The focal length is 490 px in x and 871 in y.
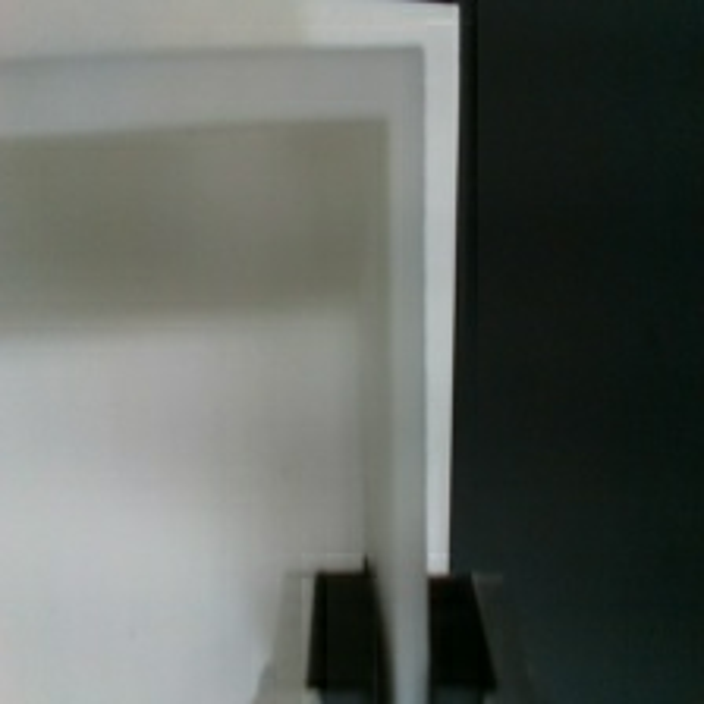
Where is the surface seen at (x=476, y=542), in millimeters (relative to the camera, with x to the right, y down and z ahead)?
(47, 44, 198)

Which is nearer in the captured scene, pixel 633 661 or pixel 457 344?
pixel 457 344

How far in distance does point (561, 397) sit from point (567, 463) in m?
0.017

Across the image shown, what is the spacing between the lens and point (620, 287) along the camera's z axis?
0.198 meters

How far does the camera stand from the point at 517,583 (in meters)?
0.204

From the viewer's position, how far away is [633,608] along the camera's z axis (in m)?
0.215

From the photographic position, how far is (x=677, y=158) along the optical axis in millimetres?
197

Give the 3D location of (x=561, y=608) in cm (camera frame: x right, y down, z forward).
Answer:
(8.6, 6.2, 21.0)

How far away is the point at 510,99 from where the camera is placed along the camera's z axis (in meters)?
0.182

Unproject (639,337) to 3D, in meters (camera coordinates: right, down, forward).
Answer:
(0.115, -0.002, 0.202)

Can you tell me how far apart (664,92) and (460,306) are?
0.094 m

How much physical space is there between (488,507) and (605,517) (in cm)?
5.3

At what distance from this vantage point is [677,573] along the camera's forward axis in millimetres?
217

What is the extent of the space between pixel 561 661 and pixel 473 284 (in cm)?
10.1

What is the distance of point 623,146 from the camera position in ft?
0.631

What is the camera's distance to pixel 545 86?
18.4 cm

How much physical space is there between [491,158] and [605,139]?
4.6cm

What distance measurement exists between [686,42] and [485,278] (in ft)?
0.315

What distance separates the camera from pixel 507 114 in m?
0.183

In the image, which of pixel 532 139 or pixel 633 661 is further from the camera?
pixel 633 661
